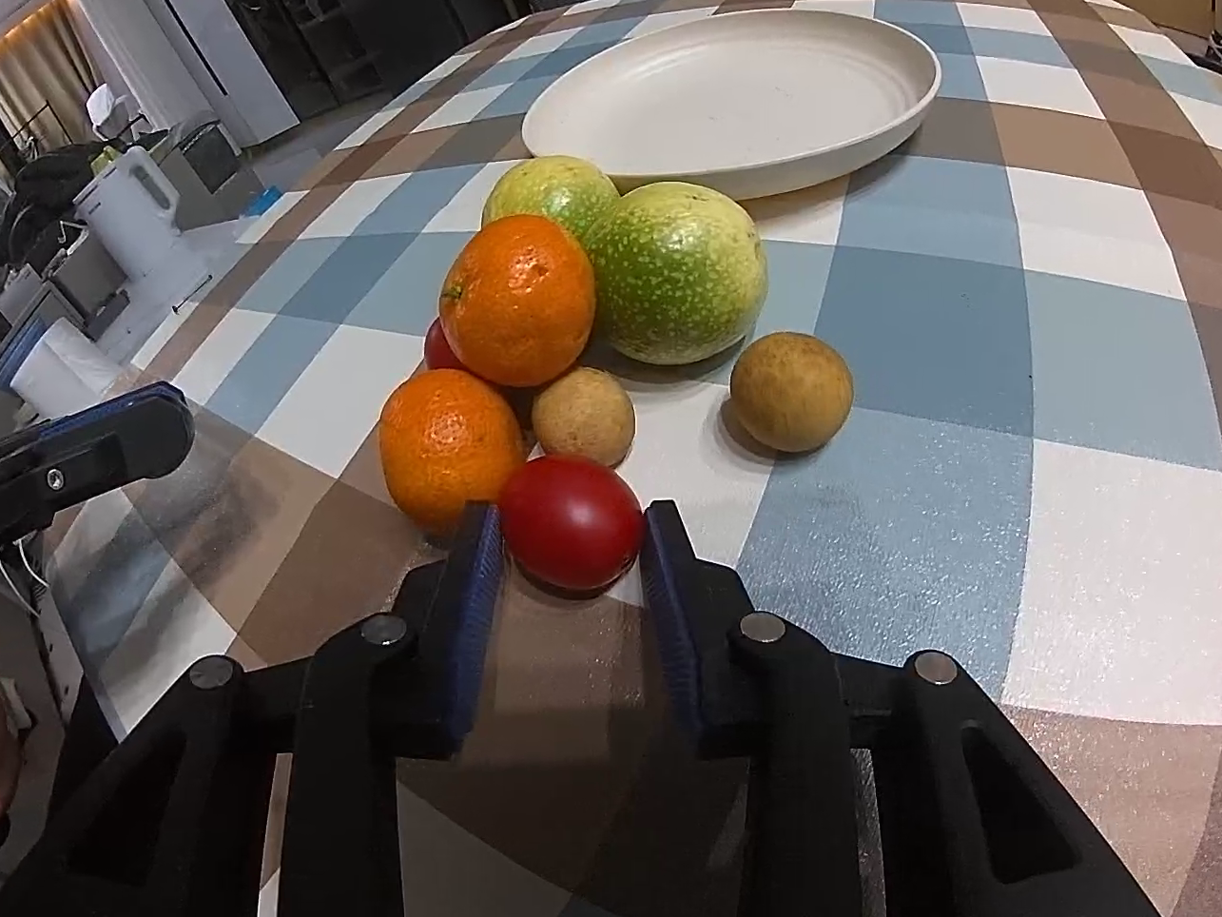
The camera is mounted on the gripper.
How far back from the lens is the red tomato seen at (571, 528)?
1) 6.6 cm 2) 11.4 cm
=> 2
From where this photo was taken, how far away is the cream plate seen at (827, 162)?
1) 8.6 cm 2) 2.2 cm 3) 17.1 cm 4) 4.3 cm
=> 3
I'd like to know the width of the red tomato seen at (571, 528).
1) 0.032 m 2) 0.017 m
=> 1
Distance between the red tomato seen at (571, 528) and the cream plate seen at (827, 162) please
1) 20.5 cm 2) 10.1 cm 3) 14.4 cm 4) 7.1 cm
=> 3
